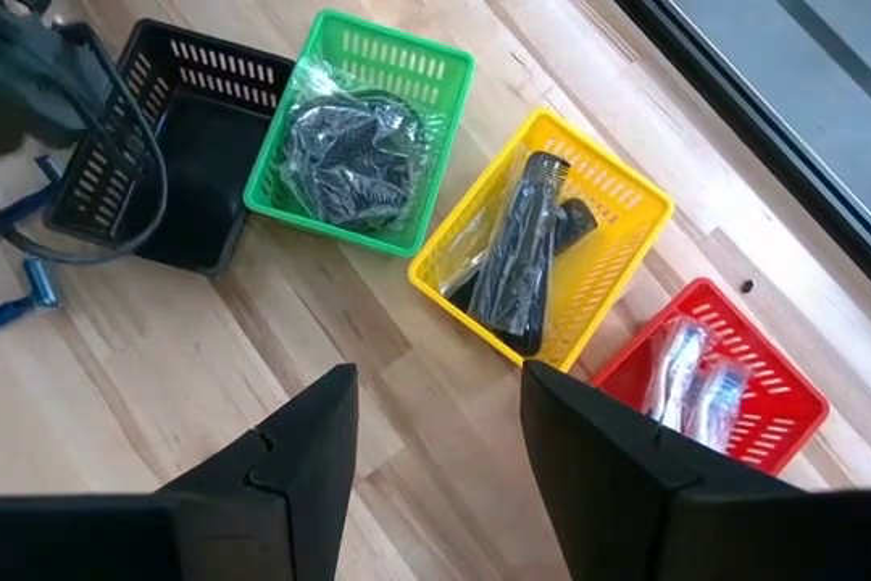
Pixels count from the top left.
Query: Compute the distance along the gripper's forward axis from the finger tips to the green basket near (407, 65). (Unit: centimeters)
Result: Around 31.0 centimeters
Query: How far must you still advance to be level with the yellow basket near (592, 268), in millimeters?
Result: Around 261 millimeters
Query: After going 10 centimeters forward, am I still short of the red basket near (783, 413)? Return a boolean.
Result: True
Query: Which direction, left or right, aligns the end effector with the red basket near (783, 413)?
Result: Right
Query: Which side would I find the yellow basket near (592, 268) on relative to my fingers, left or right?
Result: Right
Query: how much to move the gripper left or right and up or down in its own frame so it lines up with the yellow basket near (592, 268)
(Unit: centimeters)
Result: Right by 12.9 centimeters, down by 6.0 centimeters
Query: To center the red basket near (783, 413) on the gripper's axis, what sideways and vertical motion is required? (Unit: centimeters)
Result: Right by 23.9 centimeters, down by 13.6 centimeters
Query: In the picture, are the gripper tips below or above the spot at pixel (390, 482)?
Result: Above
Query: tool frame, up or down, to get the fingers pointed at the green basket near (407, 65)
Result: Up
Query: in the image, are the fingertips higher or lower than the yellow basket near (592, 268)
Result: Lower
